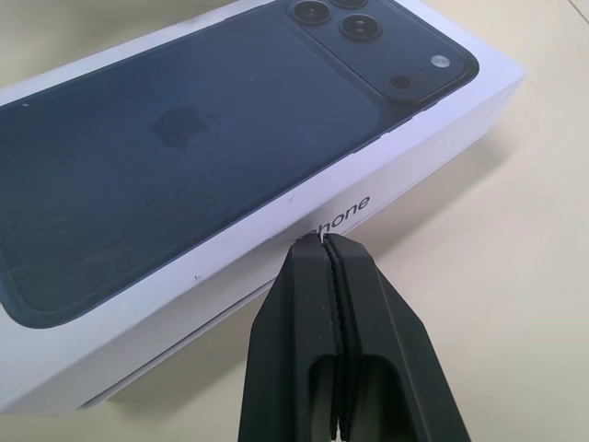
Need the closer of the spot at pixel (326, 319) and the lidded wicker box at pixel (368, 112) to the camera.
This photo doesn't show any lidded wicker box.
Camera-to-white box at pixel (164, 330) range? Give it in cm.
I'd say 8.8 centimeters.
